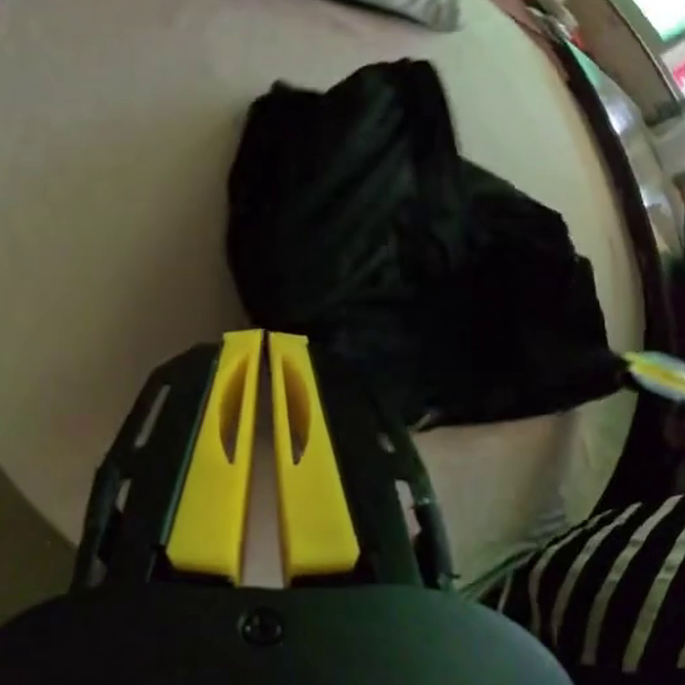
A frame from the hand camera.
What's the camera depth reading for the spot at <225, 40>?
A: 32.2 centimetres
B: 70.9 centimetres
A
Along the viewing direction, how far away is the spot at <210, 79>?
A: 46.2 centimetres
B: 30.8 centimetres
B
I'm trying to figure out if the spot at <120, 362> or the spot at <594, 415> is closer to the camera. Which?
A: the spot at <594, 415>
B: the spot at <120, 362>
B
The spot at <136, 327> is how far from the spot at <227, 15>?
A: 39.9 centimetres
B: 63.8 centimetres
A
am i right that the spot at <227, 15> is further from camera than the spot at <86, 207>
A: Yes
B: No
A
